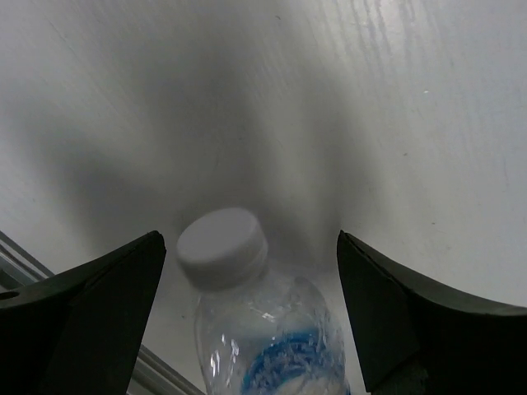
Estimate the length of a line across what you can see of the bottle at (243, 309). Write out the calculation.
True size ≈ 7.5 cm
Opposite edges: (195, 320), (320, 294)
Size in the image = sqrt((320 - 195)^2 + (320 - 294)^2) = 128 px
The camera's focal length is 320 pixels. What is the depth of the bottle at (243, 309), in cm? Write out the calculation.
Distance from the camera = focal length * true size / size in the image = 320 * 7.5 / 128 = 18.8 cm
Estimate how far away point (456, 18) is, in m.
0.103
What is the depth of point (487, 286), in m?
0.172
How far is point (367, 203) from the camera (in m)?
0.143
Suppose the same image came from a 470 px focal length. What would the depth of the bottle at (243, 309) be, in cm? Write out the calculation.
Distance from the camera = focal length * true size / size in the image = 470 * 7.5 / 128 = 27.5 cm
